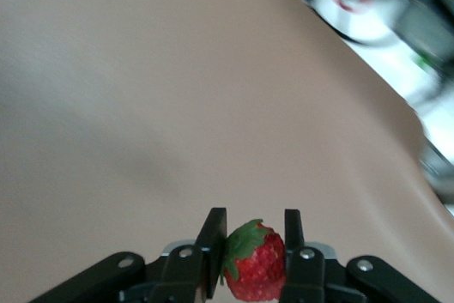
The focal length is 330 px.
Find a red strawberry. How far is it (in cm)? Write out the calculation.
Pixel: (254, 274)
Opposite edges: (252, 221), (254, 301)
Size in pixels = √((254 − 252)² + (301 − 221)²) = 80 px
Physical size ≈ 3.3 cm
Depth = focal length × physical size ÷ size in pixels = 330 × 3.3 ÷ 80 = 13.6 cm
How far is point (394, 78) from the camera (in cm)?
39.6
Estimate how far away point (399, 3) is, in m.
0.42
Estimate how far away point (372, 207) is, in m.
0.34
